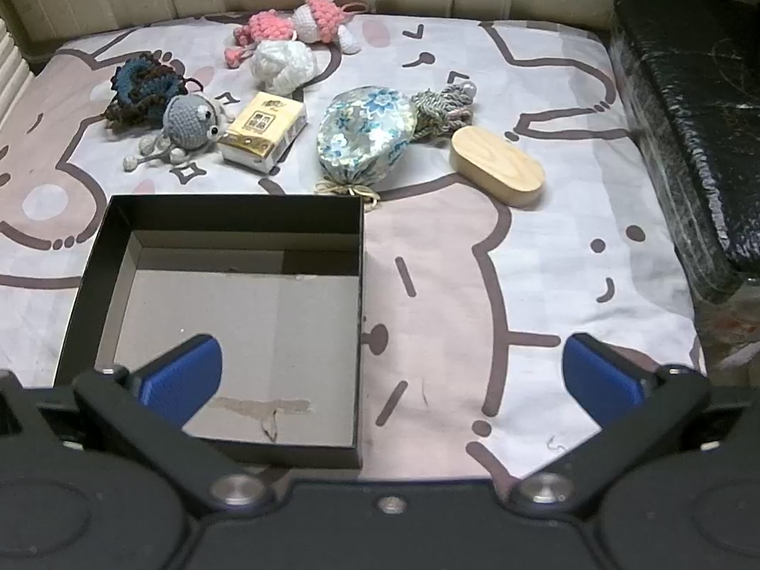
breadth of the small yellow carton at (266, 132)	79 millimeters
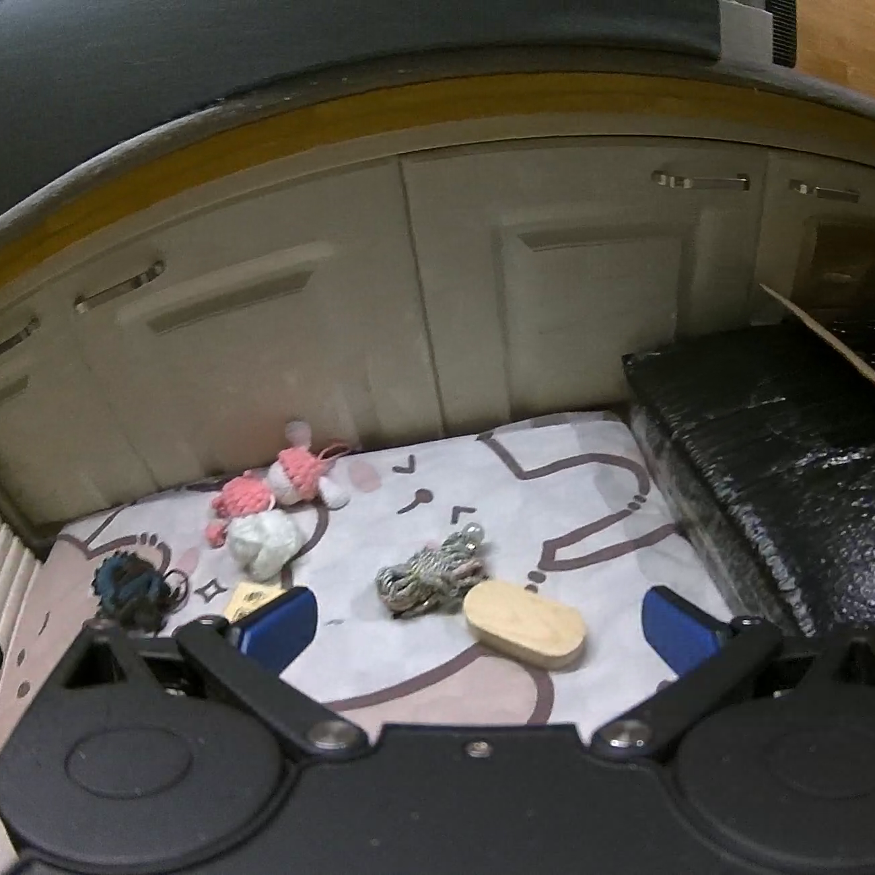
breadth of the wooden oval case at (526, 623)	49 millimeters
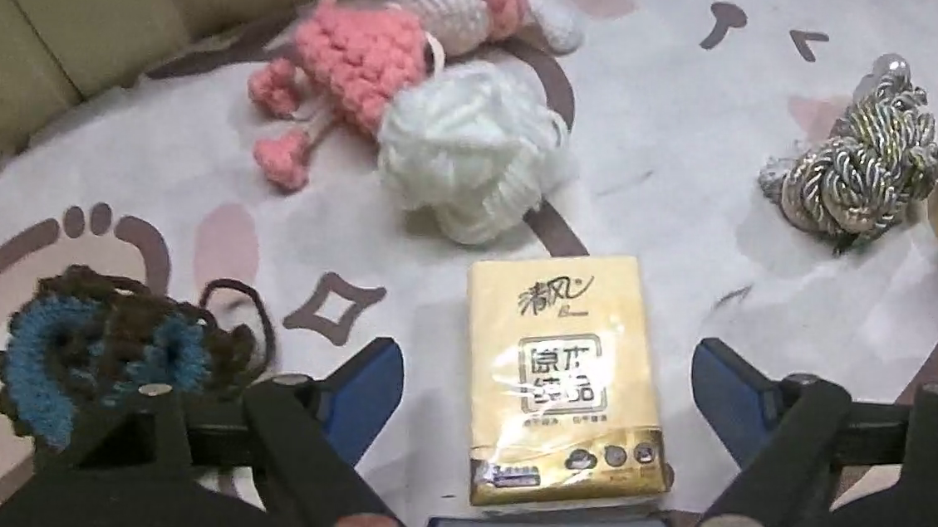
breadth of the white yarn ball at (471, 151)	58 millimeters
